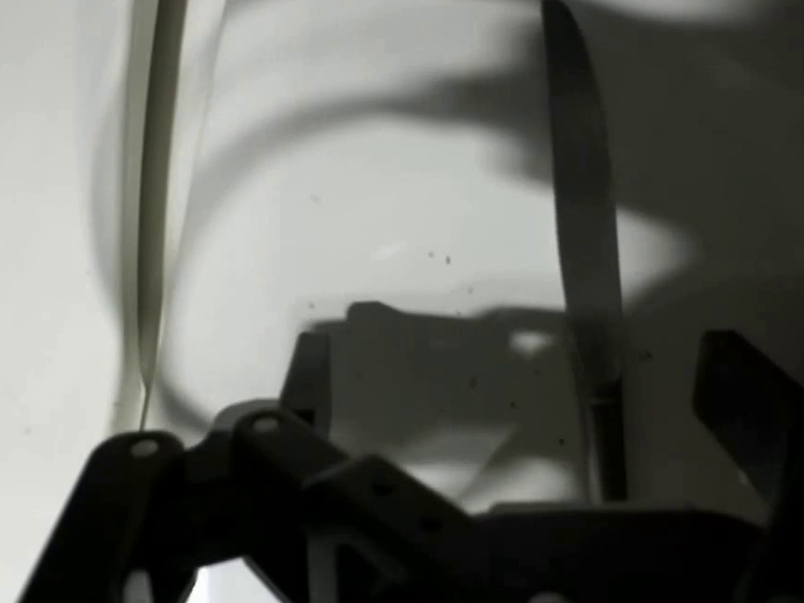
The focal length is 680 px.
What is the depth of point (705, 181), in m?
0.198
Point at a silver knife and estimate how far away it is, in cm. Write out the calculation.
Location: (584, 192)
Edge pixels: (558, 251), (617, 246)
Size in pixels = sqrt((617 - 558)**2 + (251 - 246)**2) = 59 px
Real size ~ 1.7 cm
Distance = focal length * real size / size in pixels = 680 * 1.7 / 59 = 19.6 cm
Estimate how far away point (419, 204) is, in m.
0.187
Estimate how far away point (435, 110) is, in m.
0.191
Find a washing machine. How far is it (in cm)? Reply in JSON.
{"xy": [20, 211], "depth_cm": 20.8}
